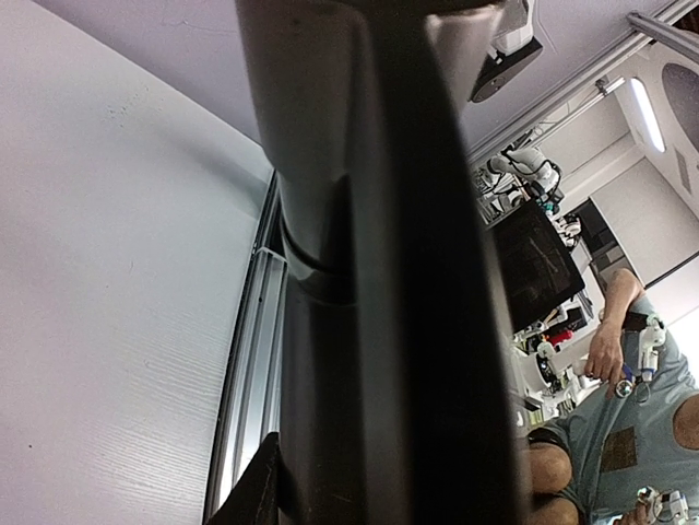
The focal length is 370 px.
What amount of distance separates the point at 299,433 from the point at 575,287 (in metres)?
1.70

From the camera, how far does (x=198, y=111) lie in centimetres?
62.2

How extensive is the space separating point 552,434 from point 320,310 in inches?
41.25

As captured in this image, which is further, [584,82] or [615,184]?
[615,184]

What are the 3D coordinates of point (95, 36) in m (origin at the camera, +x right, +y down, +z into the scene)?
(-0.468, -0.419, 0.519)

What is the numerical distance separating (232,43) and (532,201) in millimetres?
1400

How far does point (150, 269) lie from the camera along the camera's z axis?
40.5 centimetres

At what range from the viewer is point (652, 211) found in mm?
3560

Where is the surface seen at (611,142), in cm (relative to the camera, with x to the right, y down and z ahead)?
(375.7, -156.5, 405.2)

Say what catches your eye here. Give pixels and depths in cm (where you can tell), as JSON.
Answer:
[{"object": "pipe", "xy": [371, 273]}, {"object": "seated person", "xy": [612, 438], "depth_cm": 71.4}]

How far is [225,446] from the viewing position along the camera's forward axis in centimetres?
34.7

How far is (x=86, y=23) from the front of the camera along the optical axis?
0.50 meters

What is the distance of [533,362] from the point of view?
88.0cm

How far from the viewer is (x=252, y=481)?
0.222 feet

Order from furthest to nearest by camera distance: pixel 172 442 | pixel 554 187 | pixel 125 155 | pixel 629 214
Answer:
pixel 629 214 → pixel 554 187 → pixel 125 155 → pixel 172 442

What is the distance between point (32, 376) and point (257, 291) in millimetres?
309

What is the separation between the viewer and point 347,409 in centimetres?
7.4

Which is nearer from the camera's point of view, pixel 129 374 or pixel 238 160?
pixel 129 374
